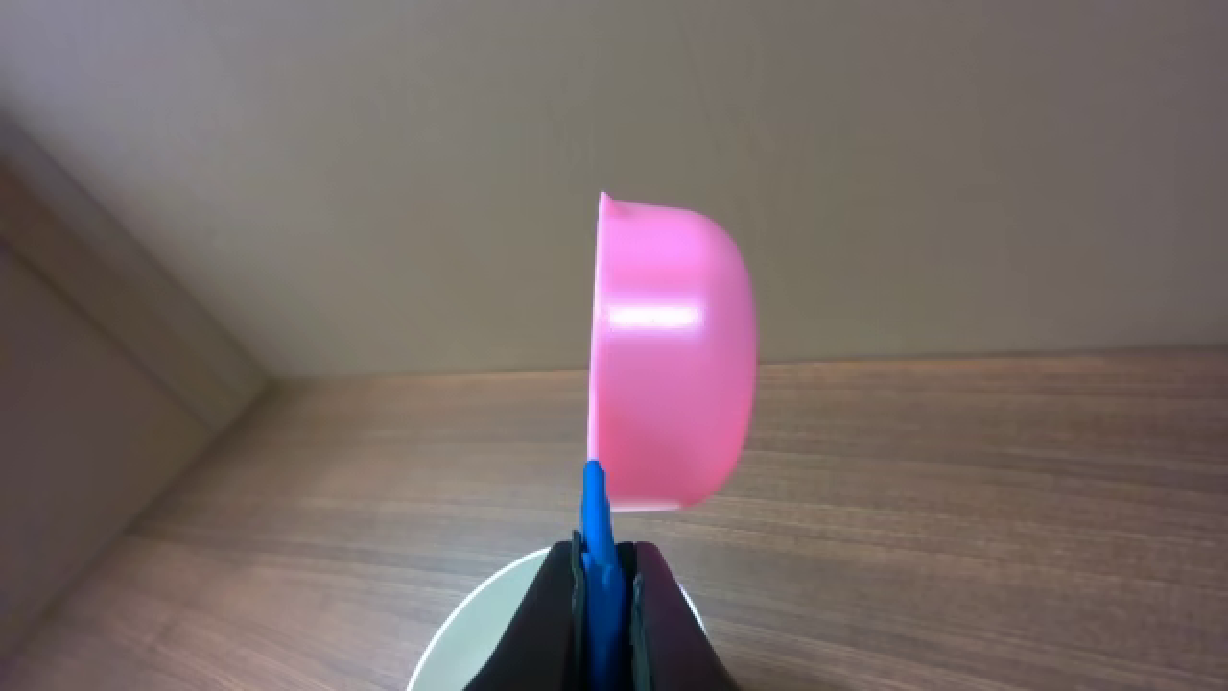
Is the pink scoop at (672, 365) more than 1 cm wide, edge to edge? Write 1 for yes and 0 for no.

1

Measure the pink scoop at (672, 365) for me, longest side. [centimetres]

6.1 cm end to end.

